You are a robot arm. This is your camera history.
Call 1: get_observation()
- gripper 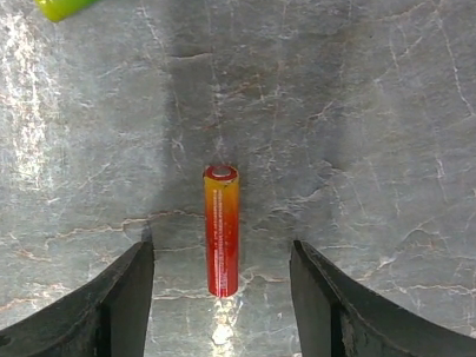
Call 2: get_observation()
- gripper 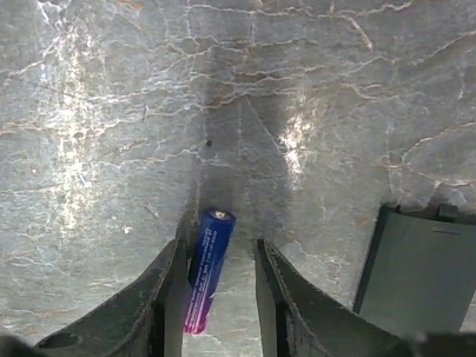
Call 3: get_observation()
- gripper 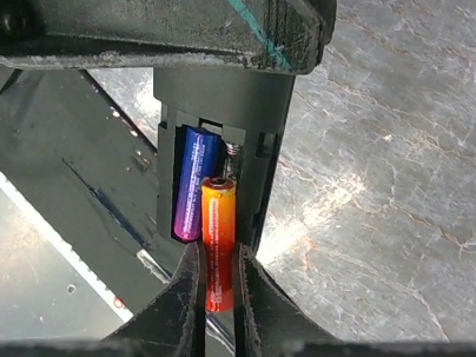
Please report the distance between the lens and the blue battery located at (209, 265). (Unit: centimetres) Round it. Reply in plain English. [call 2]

Roughly 15 centimetres.

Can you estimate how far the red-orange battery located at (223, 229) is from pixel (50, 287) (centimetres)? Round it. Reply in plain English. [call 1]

Around 7 centimetres.

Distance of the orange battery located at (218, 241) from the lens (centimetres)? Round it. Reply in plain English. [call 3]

It's 14 centimetres away.

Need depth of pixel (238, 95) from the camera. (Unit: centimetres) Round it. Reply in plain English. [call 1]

That's 13 centimetres.

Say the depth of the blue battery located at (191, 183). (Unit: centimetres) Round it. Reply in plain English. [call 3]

Depth: 14 centimetres.

